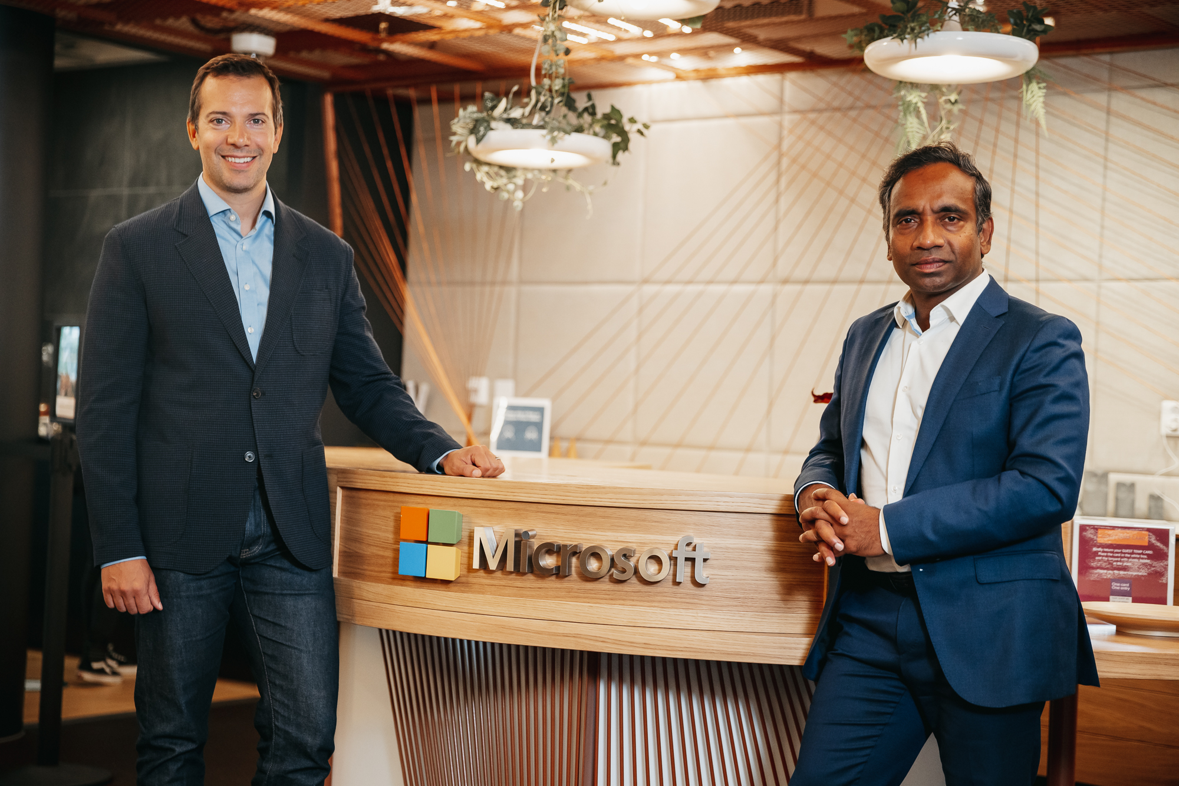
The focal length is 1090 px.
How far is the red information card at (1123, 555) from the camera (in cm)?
253.5
